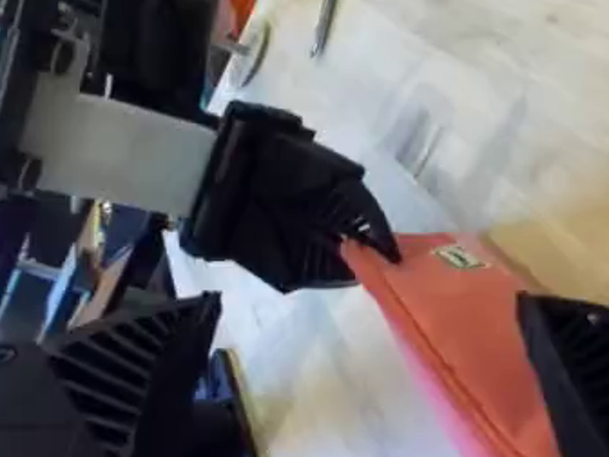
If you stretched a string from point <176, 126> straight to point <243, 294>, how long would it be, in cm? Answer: About 35.6 centimetres.
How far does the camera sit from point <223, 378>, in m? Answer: 0.681 metres or so.
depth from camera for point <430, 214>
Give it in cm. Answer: 48.7 centimetres, roughly.
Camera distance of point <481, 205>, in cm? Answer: It's about 44.0 centimetres away.
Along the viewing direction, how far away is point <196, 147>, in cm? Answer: I'd say 40.7 centimetres.
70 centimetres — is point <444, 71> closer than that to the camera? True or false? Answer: True.
